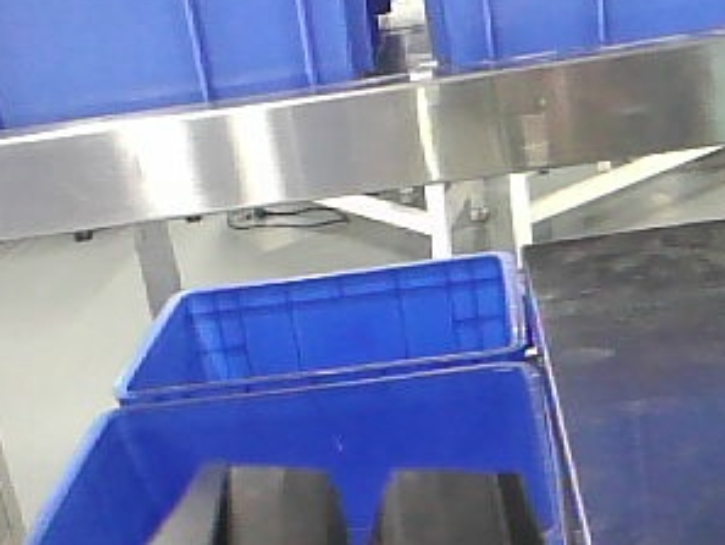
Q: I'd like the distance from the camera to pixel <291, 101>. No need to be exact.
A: I'd estimate 67 cm.
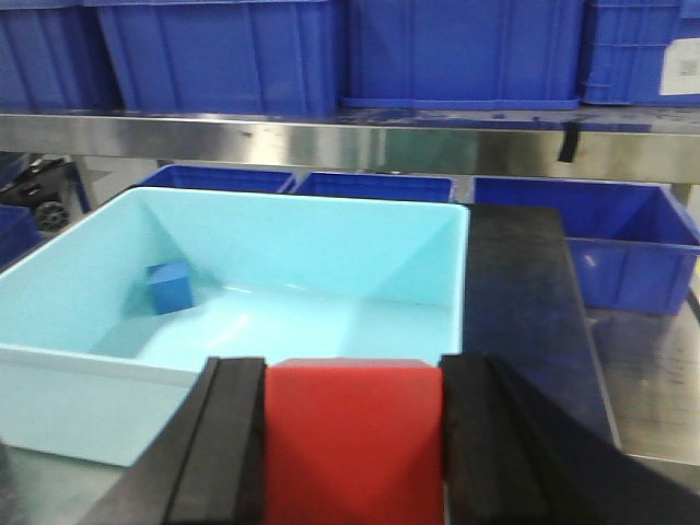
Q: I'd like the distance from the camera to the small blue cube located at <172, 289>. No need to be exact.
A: I'd estimate 49 cm.
